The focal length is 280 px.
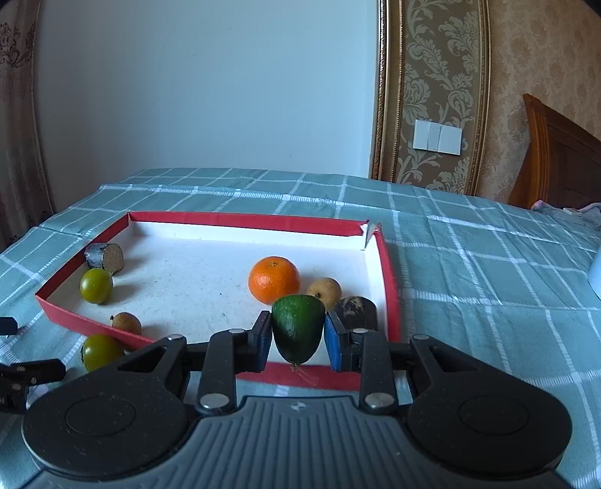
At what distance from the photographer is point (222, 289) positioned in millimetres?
258

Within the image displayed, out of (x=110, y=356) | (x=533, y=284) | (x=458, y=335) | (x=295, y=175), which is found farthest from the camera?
(x=295, y=175)

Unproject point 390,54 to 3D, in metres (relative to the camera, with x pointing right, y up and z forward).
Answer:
(0.256, 0.541, 0.608)

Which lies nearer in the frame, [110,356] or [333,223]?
[110,356]

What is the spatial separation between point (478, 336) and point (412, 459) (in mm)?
221

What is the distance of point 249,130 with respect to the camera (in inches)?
31.28

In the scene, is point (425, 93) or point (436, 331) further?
point (425, 93)

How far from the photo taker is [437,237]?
14.35 inches

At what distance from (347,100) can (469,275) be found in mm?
673

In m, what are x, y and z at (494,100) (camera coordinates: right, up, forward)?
(0.699, 0.533, 0.712)

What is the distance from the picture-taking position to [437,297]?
0.831 ft

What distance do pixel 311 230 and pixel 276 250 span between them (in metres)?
0.046

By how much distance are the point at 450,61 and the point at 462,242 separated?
2.162 feet

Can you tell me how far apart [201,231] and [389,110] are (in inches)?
25.11

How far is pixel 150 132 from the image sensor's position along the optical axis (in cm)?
77.3

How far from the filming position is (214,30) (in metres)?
0.627

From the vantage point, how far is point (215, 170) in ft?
2.094

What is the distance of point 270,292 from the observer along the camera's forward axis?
226 mm

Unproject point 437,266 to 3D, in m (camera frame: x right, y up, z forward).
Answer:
(0.164, -0.019, 0.302)

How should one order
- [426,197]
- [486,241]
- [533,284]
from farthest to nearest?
[426,197], [486,241], [533,284]

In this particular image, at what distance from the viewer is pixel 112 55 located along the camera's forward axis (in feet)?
2.019

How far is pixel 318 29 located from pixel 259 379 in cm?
87.0

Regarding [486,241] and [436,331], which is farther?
[486,241]
